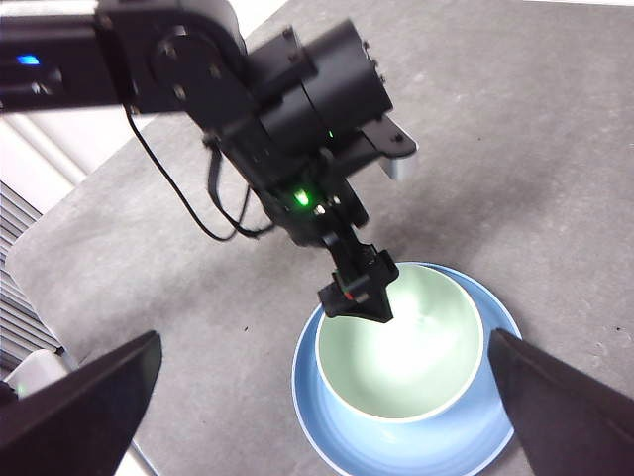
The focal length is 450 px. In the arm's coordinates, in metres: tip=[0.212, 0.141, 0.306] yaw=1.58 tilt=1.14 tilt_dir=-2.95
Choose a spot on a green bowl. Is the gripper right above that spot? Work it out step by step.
Green bowl: pixel (403, 369)
Where the gripper would land: below the picture
Gap right in the picture ≈ -0.024 m
Gap up in the picture ≈ 0.117 m
Picture right, in the arm's axes = (cos(yaw), sin(yaw)) = (cos(1.58), sin(1.58)) = (-0.009, 1.000)
Picture up, in the arm's axes = (-sin(yaw), cos(yaw)) = (-1.000, -0.009)
Move = gap right * picture right + gap up * picture up = -0.024 * (-0.009, 1.000) + 0.117 * (-1.000, -0.009) = (-0.117, -0.025) m
Goal = tip + move = (0.212, 0.141) + (-0.117, -0.025) = (0.095, 0.116) m
Distance to move = sqrt((-0.117)^2 + (-0.025)^2) = 0.120 m
Lined up (within 0.02 m)? 0.120 >= 0.02, so no
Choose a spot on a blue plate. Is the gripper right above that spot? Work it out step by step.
Blue plate: pixel (454, 443)
Where the gripper would land: below the picture
Gap right in the picture ≈ 0.007 m
Gap up in the picture ≈ 0.055 m
Picture right, in the arm's axes = (cos(yaw), sin(yaw)) = (cos(1.58), sin(1.58)) = (-0.009, 1.000)
Picture up, in the arm's axes = (-sin(yaw), cos(yaw)) = (-1.000, -0.009)
Move = gap right * picture right + gap up * picture up = 0.007 * (-0.009, 1.000) + 0.055 * (-1.000, -0.009) = (-0.055, 0.007) m
Goal = tip + move = (0.212, 0.141) + (-0.055, 0.007) = (0.157, 0.148) m
Distance to move = sqrt((-0.055)^2 + 0.007^2) = 0.055 m
Lined up (within 0.02 m)? 0.055 >= 0.02, so no
